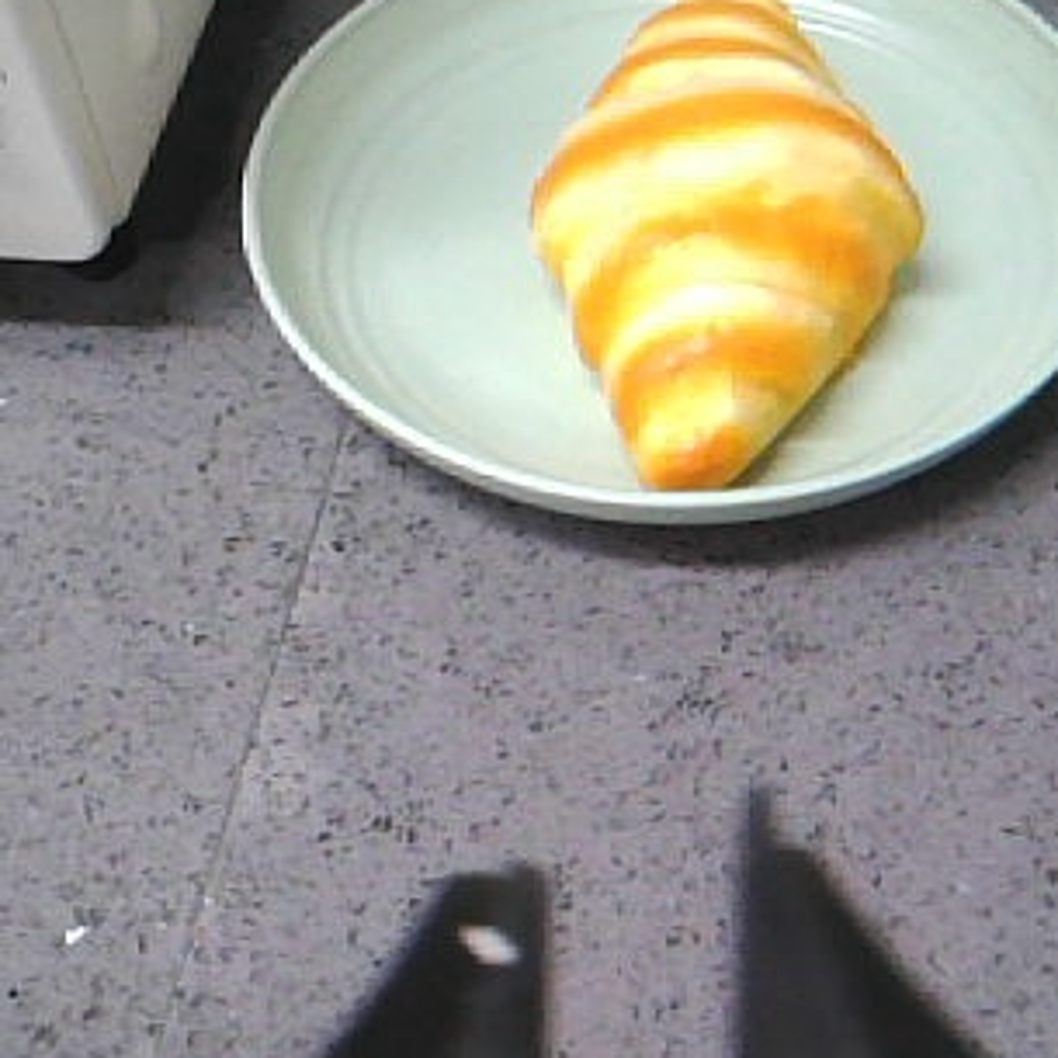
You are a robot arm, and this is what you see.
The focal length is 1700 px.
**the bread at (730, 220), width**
2.9 inches.

